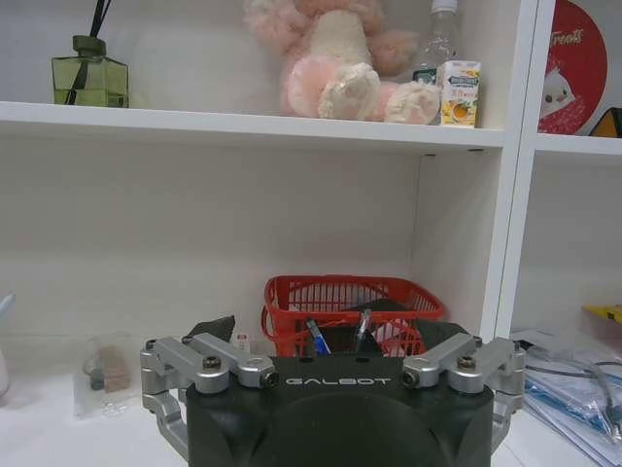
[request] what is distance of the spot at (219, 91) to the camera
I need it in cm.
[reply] Looks like 60.3 centimeters.
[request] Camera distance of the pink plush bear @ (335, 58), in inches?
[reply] Estimated at 16.6 inches.
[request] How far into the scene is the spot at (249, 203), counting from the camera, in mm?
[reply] 633 millimeters or so.
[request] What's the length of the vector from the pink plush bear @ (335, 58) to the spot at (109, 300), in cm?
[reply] The distance is about 52.5 centimeters.
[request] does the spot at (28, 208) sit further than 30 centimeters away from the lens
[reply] yes
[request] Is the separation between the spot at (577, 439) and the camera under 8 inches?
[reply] no
